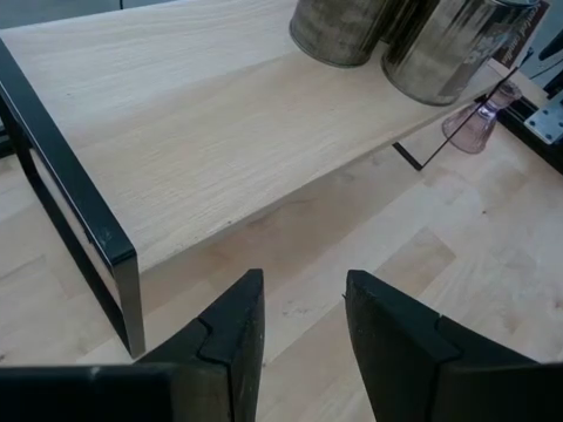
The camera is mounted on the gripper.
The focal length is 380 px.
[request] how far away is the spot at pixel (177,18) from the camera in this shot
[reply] about 11.7 in
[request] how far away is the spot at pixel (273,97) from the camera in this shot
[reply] about 10.9 in
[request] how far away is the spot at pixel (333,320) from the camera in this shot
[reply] about 14.0 in
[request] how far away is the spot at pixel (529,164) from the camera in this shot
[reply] about 22.6 in
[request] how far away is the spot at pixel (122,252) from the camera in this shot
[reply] about 6.1 in
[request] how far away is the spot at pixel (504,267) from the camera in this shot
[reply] about 17.8 in
